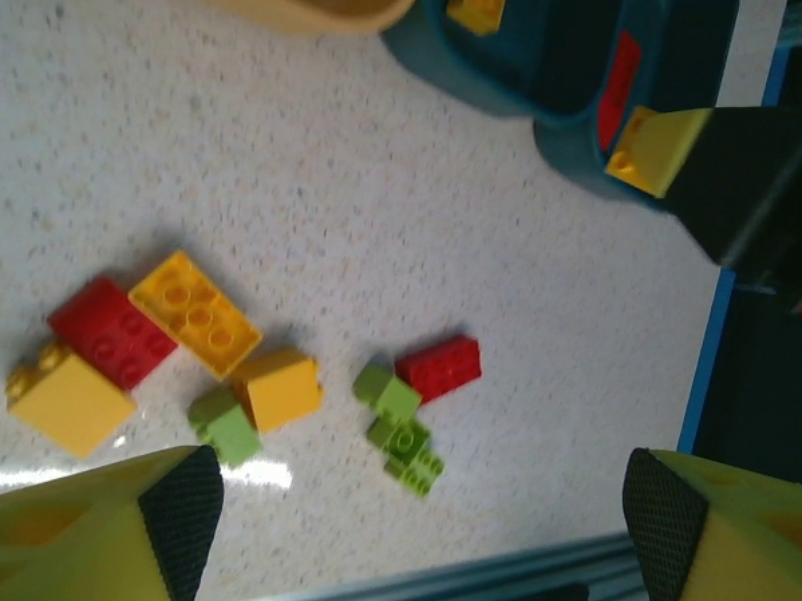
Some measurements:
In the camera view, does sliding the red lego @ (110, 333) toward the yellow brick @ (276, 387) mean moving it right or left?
right
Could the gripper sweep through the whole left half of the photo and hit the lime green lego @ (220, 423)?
yes
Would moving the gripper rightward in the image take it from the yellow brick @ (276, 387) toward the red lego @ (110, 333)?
no
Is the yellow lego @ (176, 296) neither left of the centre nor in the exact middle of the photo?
no
